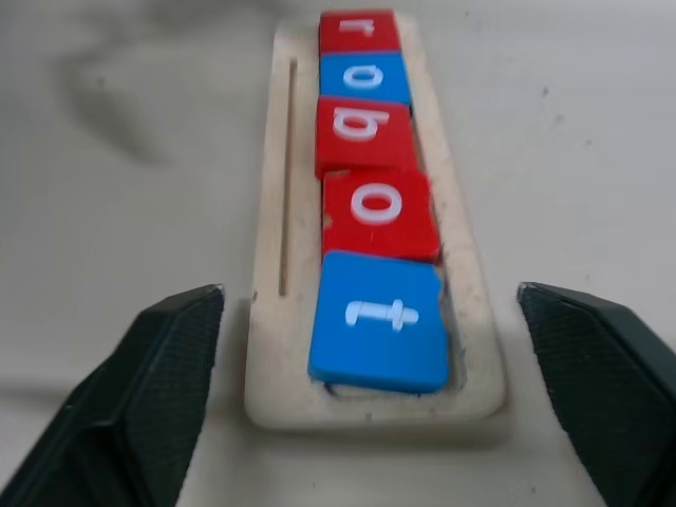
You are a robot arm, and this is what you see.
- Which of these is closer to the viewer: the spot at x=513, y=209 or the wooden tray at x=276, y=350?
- the wooden tray at x=276, y=350
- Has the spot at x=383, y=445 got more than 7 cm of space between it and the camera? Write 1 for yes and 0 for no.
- 1
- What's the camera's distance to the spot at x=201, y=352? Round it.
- about 8 cm
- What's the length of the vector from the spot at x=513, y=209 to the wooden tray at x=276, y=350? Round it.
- about 8 cm
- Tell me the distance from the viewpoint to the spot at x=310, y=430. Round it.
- about 9 cm
